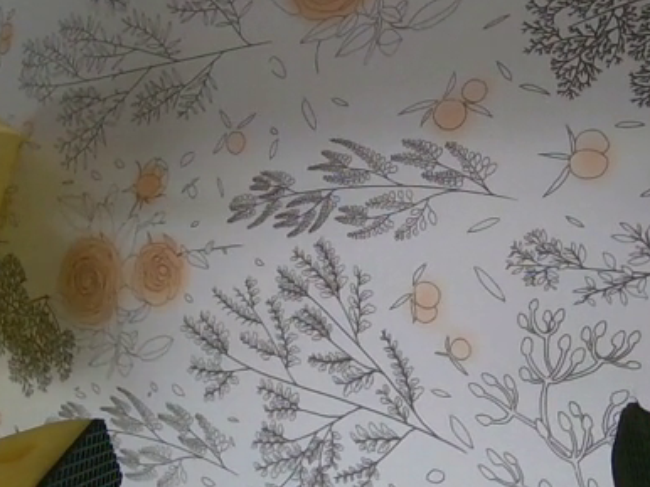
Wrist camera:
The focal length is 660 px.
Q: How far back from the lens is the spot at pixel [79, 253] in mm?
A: ~306 mm.
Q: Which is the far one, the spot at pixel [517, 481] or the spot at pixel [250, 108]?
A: The spot at pixel [250, 108].
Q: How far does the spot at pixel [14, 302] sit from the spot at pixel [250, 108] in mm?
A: ~162 mm.
